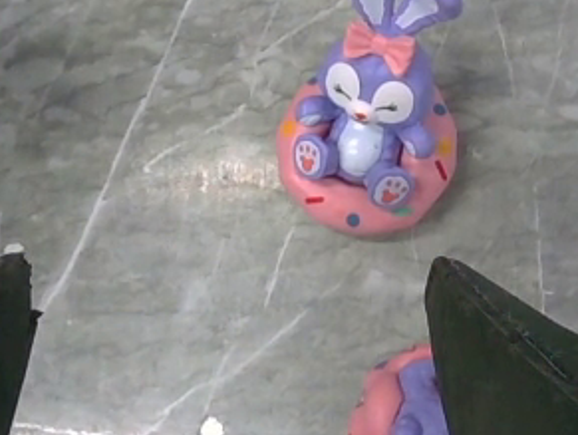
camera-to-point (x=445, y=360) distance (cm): 13.8
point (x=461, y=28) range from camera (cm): 28.4
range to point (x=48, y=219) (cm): 30.8
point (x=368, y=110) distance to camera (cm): 24.5
